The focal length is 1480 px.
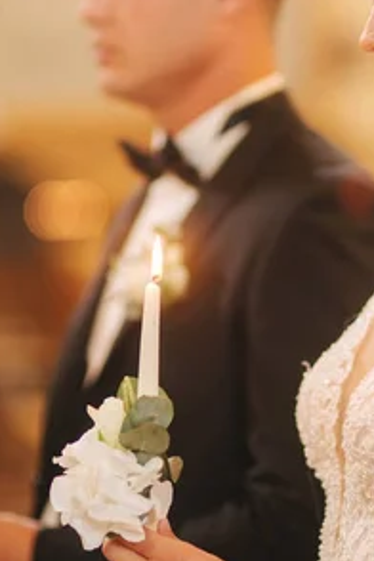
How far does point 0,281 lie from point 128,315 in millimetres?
7393

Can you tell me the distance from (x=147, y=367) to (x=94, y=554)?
1039 mm

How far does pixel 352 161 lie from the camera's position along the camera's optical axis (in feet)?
8.95

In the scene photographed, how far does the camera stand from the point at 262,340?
8.04 ft

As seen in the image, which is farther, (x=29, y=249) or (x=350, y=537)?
(x=29, y=249)

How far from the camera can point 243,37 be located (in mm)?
2858

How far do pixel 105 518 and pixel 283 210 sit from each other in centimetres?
113

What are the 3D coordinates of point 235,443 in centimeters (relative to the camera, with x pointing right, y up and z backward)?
(8, -27, -250)

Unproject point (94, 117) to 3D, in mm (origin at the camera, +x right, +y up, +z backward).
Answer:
(-589, 1039, -9438)

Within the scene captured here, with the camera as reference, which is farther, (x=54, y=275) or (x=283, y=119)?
(x=54, y=275)

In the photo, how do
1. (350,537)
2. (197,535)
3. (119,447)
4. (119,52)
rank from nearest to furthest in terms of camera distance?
(119,447) < (350,537) < (197,535) < (119,52)

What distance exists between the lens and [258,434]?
7.95 ft

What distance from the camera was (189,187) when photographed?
2.84 metres

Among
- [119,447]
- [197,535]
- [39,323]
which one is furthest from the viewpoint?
[39,323]

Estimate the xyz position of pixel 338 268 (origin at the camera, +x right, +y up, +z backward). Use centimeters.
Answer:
(26, 2, -251)

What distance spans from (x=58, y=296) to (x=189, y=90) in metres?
7.18

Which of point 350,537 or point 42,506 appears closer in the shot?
point 350,537

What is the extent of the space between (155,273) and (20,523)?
1160 millimetres

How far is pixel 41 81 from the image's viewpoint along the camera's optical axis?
943 cm

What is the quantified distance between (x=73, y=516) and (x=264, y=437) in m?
0.92

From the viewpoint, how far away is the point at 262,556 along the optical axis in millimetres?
2376

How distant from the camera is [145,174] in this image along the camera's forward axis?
2.92 meters

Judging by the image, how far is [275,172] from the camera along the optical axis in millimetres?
2650
